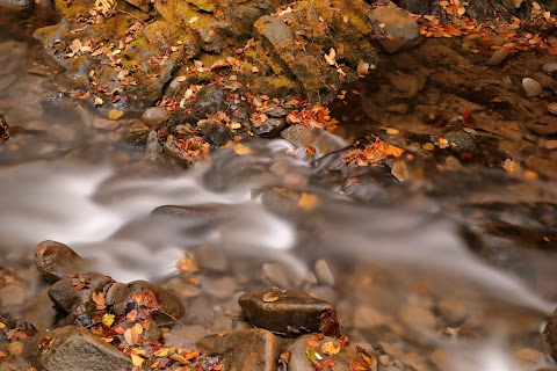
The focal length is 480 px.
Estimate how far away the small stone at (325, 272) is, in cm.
535.5
